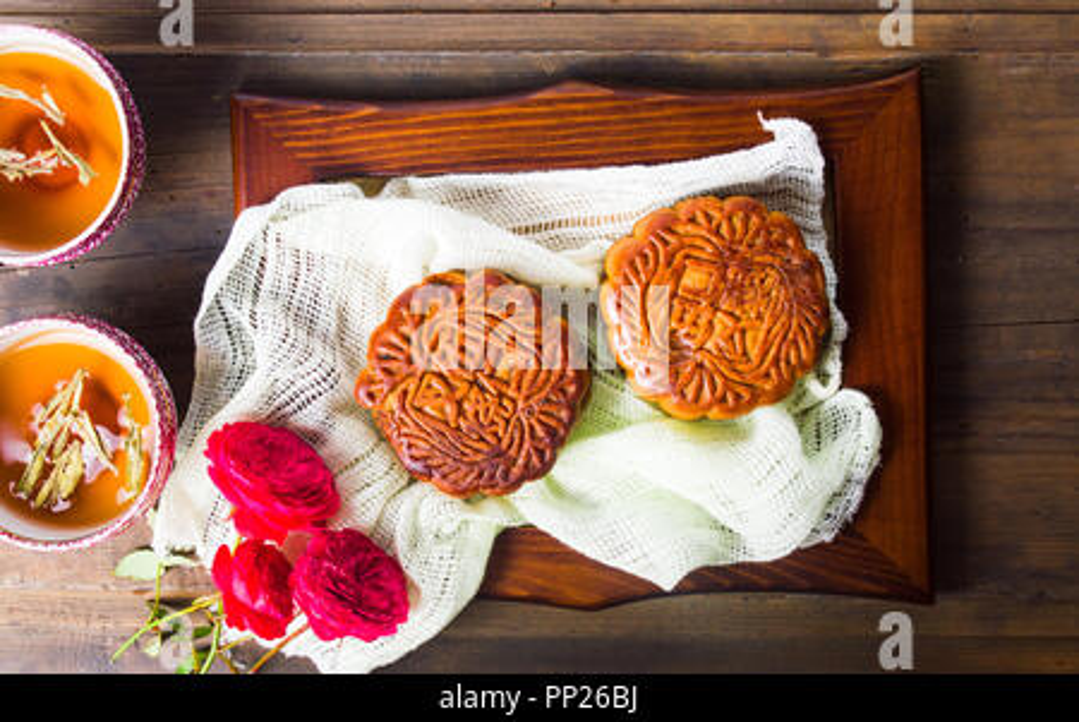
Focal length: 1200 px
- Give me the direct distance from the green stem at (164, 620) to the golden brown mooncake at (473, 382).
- 14.8 centimeters.
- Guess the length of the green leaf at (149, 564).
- 2.9 centimeters.
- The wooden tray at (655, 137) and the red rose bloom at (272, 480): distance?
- 17.4 centimeters.
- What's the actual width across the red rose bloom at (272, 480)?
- 4.5 centimeters.
